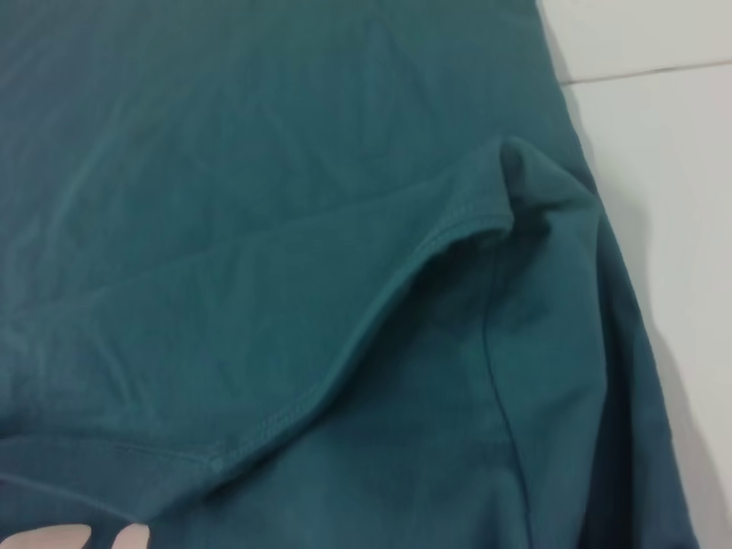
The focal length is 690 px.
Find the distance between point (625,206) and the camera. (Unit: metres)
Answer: 0.265 meters
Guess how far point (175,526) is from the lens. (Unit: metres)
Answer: 0.237 meters
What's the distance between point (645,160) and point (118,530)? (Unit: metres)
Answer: 0.238 meters
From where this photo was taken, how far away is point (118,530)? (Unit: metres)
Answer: 0.242 meters
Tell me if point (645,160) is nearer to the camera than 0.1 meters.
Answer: No
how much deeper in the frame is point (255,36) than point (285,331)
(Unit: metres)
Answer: 0.109 meters
